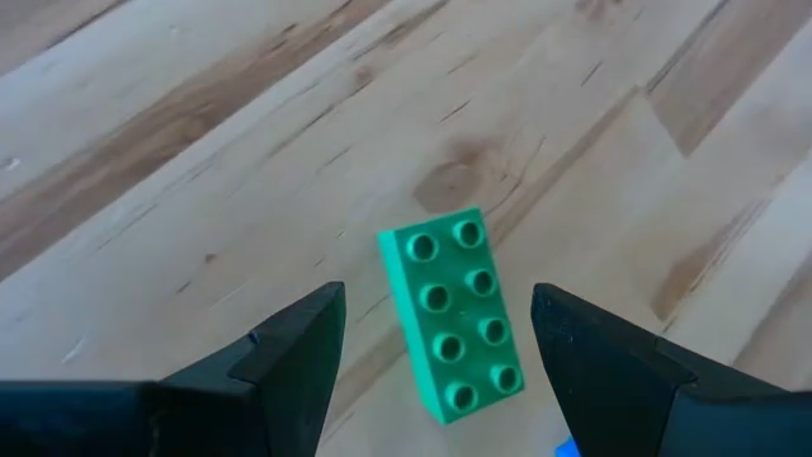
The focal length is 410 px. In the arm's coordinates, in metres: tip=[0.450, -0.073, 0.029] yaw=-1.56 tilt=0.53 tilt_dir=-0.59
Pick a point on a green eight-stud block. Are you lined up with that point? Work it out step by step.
Green eight-stud block: pixel (456, 315)
Where the gripper would land: (424, 299)
Offset right in the picture ≈ 0.011 m
Offset up in the picture ≈ -0.005 m
Picture right, in the arm's axes = (cos(yaw), sin(yaw)) = (cos(-1.56), sin(-1.56)) = (0.011, -1.000)
Picture up, in the arm's axes = (-sin(yaw), cos(yaw)) = (1.000, 0.011)
Move = offset right × picture right + offset up × picture up = 0.011 × (0.011, -1.000) + (-0.005) × (1.000, 0.011) = (-0.005, -0.011) m
Goal = tip + move = (0.450, -0.073) + (-0.005, -0.011) = (0.445, -0.084) m
Length of the move = √((-0.005)² + (-0.011)²) = 0.012 m
Lined up (within 0.02 m)? 0.012 < 0.02, so yes
